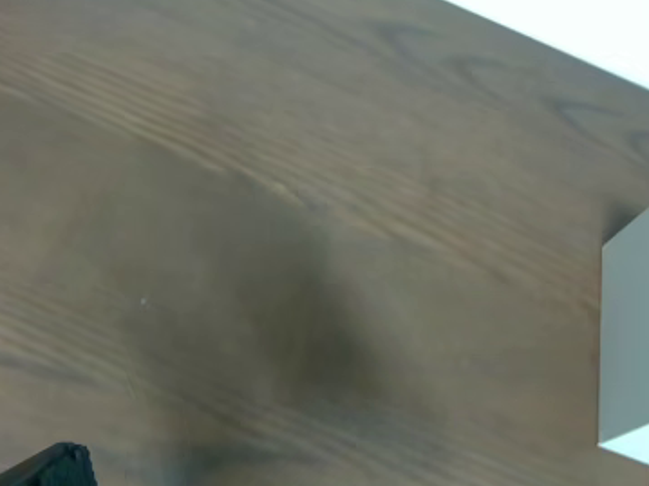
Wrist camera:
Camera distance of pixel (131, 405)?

Approximately 35.5 centimeters

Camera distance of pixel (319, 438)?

Approximately 36.8 centimeters

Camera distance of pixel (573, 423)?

Approximately 41.3 centimeters

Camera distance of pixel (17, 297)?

Approximately 37.5 centimeters

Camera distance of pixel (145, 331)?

Approximately 38.1 centimeters

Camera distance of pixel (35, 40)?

Approximately 49.1 centimeters

